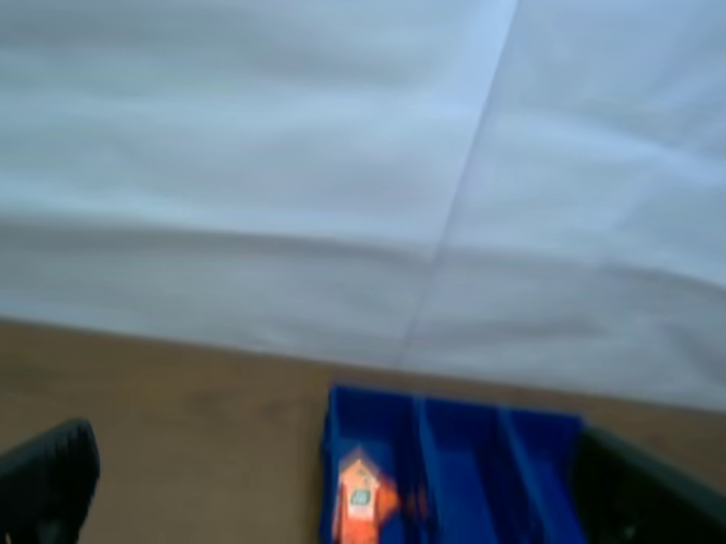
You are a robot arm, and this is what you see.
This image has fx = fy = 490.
The actual distance between point (x=177, y=514) and the orange candy near (x=359, y=496) is close to 6.9 inches.
The distance between the lens and point (x=527, y=334) is 26.2 inches.
From the viewpoint of this photo, the orange candy near (x=359, y=496) is 18.6 inches away.
Between point (x=102, y=517) and the tray near (x=486, y=452), the nearer to the camera turns out to be point (x=102, y=517).
The vector from the tray near (x=486, y=452) to point (x=35, y=123) has a length of 23.8 inches.
